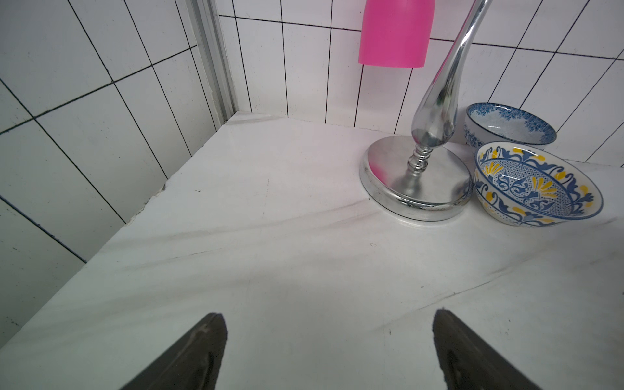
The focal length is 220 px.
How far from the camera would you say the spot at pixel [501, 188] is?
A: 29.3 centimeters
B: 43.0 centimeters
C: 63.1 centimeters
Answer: A
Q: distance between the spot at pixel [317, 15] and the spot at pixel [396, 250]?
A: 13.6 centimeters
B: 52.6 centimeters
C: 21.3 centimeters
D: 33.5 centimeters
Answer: D
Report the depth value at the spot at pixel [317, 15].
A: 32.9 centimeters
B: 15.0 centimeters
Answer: A
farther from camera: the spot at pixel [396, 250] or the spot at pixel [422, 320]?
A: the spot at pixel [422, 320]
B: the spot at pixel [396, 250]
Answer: B
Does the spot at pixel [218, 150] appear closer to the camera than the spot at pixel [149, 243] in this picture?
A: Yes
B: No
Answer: B
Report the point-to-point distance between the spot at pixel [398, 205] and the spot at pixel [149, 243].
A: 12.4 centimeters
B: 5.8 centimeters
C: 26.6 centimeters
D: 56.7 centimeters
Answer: C
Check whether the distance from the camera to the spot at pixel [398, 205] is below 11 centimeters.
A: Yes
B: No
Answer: B
